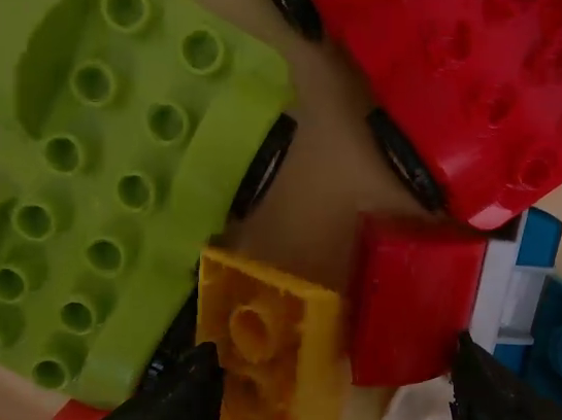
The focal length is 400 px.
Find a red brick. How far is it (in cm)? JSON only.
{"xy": [417, 299], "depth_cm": 8.8}
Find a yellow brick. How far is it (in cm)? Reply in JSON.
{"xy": [254, 329], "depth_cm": 8.8}
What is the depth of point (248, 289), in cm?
9.0
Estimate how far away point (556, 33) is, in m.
0.080
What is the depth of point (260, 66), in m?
0.087
